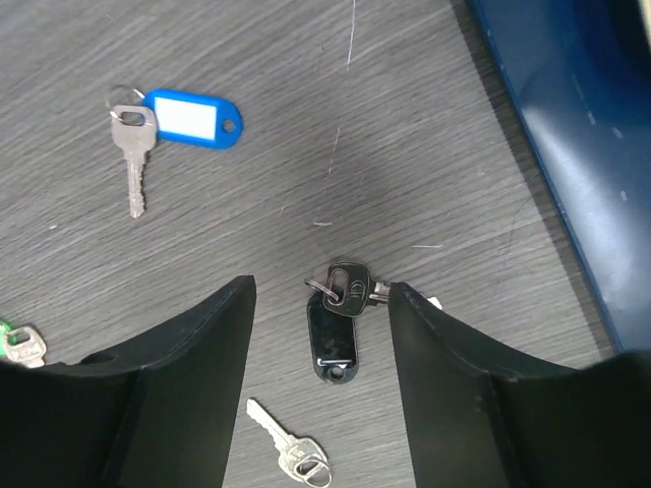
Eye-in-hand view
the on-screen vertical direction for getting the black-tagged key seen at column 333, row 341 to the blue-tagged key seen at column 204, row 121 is up
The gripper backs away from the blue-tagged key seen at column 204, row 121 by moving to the right.
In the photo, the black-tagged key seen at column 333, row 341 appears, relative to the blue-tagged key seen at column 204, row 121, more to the right.
